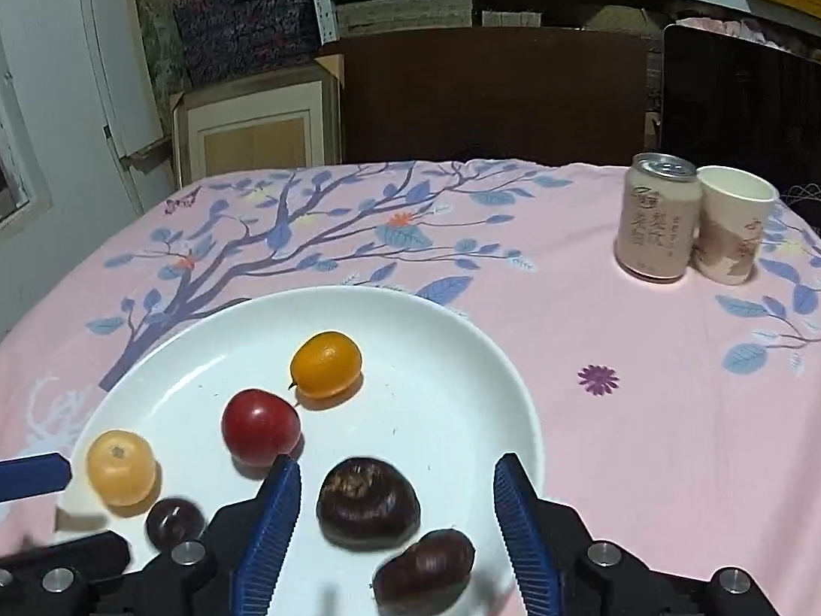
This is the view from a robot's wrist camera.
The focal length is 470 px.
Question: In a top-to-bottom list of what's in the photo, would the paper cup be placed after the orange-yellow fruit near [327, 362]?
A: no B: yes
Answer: A: no

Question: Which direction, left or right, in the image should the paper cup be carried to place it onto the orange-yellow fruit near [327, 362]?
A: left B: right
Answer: A: left

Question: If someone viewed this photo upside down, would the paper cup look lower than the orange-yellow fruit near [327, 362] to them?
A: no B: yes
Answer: B: yes

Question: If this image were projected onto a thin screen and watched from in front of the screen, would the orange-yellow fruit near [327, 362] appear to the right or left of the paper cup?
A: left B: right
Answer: A: left

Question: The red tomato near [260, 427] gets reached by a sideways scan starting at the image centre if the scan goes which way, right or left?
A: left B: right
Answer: A: left

